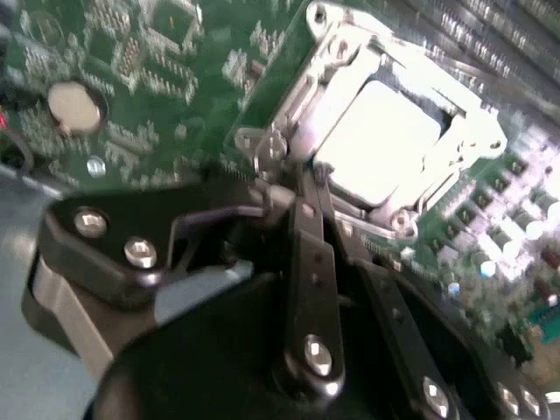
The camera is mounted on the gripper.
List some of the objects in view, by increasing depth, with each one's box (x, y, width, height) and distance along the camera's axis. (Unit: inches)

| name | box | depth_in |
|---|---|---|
| silver coin cell battery | [47, 80, 60, 55] | 5.4 |
| green motherboard | [4, 0, 556, 385] | 5.5 |
| metal CPU socket bracket | [234, 2, 273, 240] | 5.5 |

